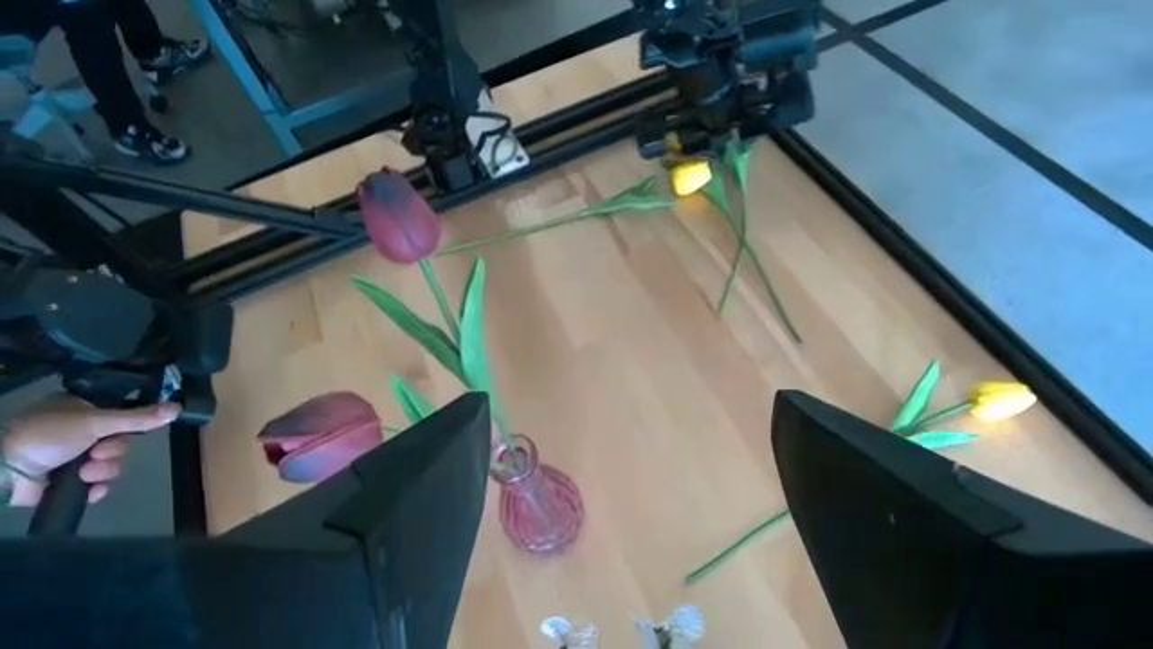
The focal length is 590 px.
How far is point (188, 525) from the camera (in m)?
0.543
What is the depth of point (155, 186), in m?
0.548
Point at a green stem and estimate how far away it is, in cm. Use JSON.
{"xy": [766, 525], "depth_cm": 48.1}
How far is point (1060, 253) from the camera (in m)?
1.570
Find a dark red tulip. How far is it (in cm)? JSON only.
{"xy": [402, 222], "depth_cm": 27.6}
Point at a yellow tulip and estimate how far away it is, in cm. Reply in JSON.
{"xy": [1002, 399], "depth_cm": 48.3}
